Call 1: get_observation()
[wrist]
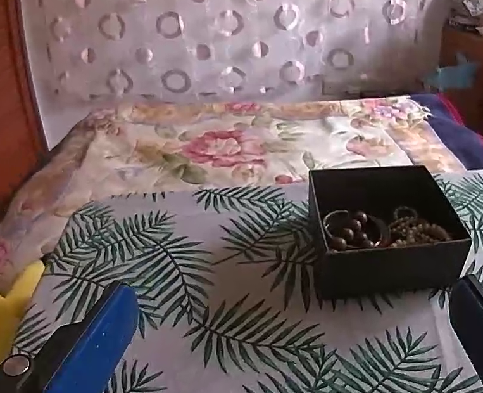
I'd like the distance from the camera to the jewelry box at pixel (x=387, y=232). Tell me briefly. It's roughly 0.36 metres from the lens.
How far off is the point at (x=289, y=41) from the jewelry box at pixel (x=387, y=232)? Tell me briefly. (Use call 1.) Around 1.87 metres, point to point.
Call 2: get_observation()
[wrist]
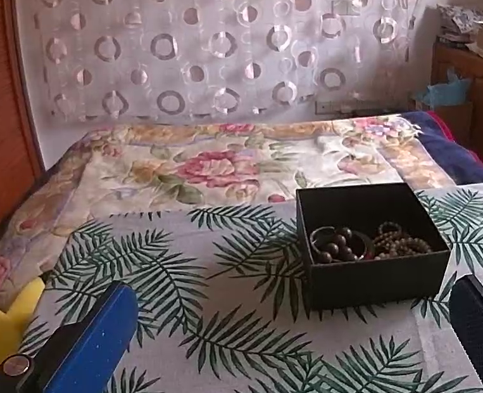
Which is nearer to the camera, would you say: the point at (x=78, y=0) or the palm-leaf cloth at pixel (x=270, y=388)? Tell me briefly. Looks like the palm-leaf cloth at pixel (x=270, y=388).
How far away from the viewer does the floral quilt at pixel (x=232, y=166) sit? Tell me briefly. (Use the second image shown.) Depth: 1.25 metres.
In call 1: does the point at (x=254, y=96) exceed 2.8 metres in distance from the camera no
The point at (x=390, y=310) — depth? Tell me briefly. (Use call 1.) It's about 0.30 metres away.
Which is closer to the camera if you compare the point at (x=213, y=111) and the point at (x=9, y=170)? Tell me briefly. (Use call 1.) I'd say the point at (x=9, y=170).
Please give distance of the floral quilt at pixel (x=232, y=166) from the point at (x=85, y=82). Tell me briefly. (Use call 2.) About 1.31 metres.
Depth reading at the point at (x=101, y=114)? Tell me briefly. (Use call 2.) Close to 2.15 metres.
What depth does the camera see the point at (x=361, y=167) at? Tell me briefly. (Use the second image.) 1.18 metres or so.
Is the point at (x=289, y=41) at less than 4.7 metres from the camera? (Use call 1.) yes
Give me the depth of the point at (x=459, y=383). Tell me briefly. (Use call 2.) Approximately 0.25 metres.
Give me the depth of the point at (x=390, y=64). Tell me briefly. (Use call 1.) The depth is 2.05 metres.
